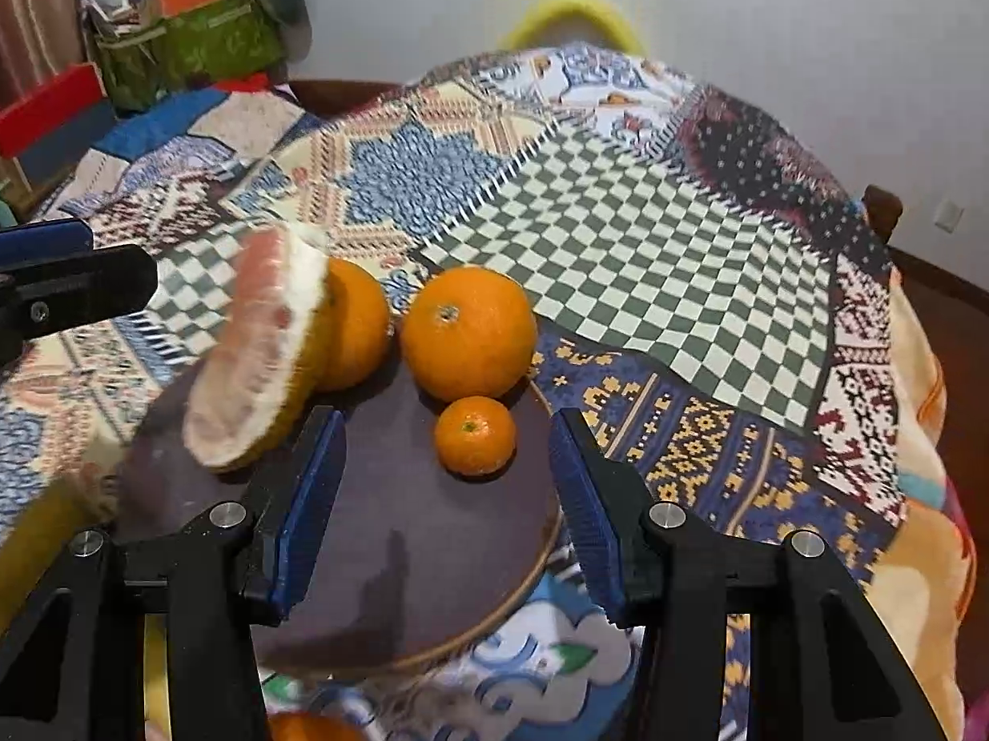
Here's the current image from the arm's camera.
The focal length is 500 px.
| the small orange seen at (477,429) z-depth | 19.3 centimeters |
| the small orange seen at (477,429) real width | 3.3 centimeters |
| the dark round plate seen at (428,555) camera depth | 17.3 centimeters |
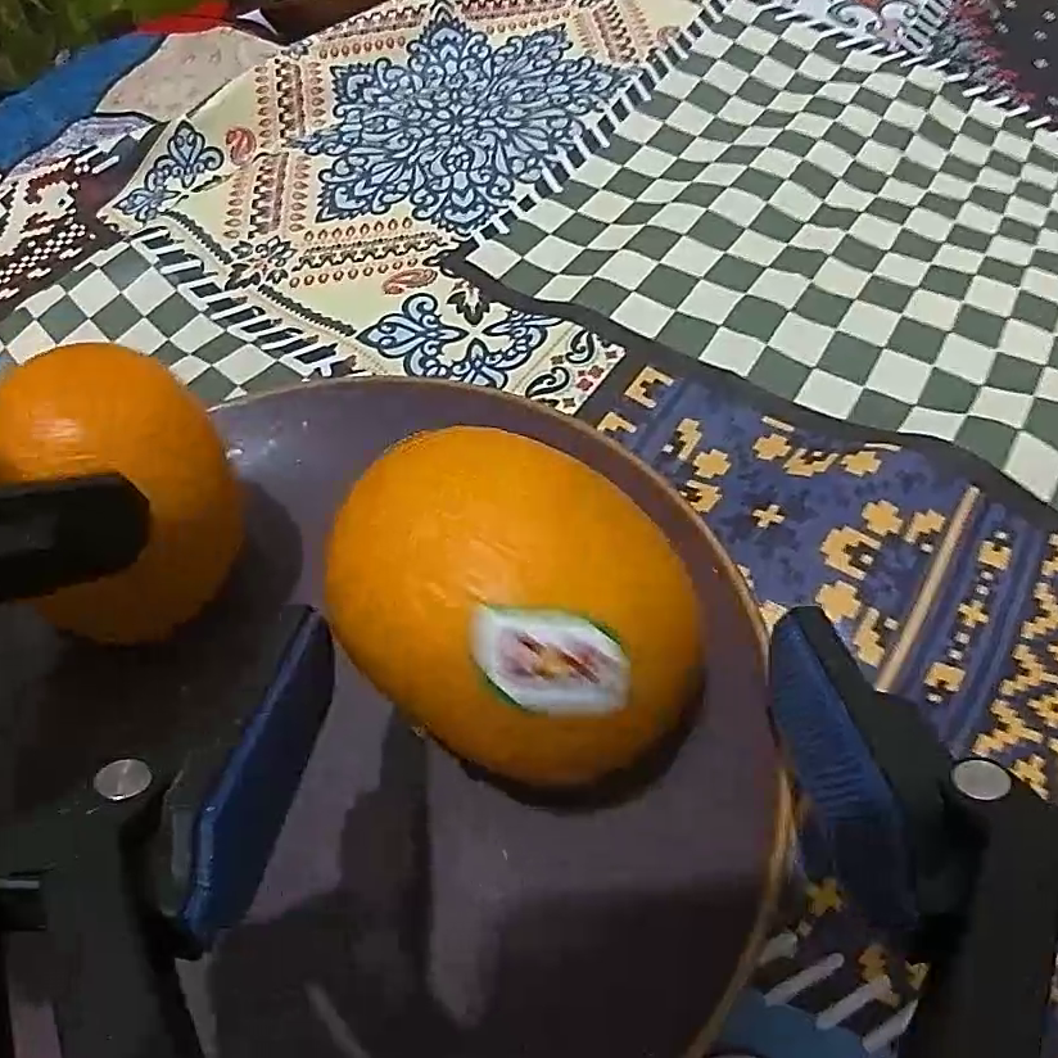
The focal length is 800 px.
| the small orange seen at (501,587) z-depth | 10.5 centimeters |
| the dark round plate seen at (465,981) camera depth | 10.6 centimeters |
